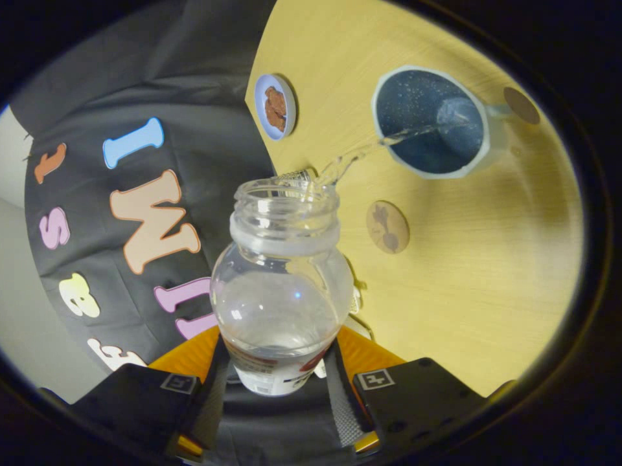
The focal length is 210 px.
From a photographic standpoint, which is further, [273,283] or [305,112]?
[305,112]

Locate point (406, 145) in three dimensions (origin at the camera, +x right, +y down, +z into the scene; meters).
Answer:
(0.064, -0.065, 0.118)

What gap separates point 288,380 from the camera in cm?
10.0

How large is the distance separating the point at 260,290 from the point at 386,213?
252 millimetres

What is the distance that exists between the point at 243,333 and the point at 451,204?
0.222 m

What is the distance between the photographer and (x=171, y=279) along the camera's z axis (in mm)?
651

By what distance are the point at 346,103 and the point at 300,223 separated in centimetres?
28.0

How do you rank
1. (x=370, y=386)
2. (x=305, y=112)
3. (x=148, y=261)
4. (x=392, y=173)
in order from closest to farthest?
1. (x=370, y=386)
2. (x=392, y=173)
3. (x=305, y=112)
4. (x=148, y=261)

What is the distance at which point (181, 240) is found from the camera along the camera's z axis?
662mm

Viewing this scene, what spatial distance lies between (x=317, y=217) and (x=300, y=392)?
0.893 metres

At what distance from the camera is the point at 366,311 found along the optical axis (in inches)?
16.95

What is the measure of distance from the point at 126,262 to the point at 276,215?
0.862 metres

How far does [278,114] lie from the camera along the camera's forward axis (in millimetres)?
430

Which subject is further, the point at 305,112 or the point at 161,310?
the point at 161,310

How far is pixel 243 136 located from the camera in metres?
0.718

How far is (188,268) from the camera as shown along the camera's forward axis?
26.55 inches

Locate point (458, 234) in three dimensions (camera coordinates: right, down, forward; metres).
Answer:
(0.159, 0.000, 0.187)

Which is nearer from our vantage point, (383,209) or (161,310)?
(383,209)

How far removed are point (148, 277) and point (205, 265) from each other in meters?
0.244

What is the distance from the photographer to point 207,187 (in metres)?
0.687

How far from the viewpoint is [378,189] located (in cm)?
28.8

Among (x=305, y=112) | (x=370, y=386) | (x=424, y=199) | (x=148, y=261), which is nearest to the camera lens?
(x=370, y=386)

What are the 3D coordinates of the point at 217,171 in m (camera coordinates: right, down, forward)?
(-0.334, -0.263, 0.696)
